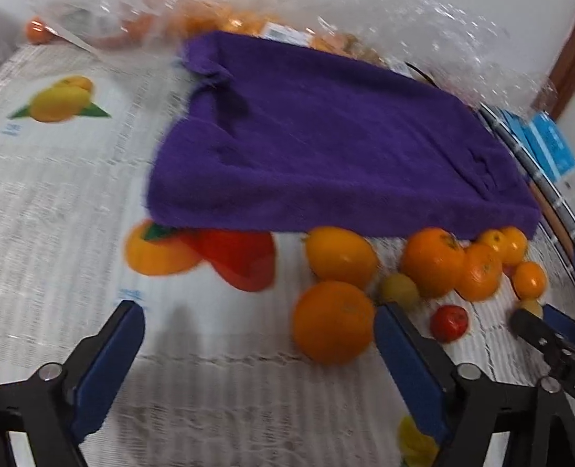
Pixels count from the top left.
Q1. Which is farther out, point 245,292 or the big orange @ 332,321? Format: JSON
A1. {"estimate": "point 245,292"}

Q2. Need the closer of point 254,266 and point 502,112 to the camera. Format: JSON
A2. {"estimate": "point 254,266"}

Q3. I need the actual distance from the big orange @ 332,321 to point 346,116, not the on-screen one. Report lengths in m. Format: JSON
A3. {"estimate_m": 0.22}

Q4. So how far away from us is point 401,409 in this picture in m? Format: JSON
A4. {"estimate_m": 0.14}

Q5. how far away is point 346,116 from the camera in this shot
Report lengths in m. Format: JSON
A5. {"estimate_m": 0.29}

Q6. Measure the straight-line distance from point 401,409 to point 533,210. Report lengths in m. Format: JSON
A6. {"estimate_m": 0.24}

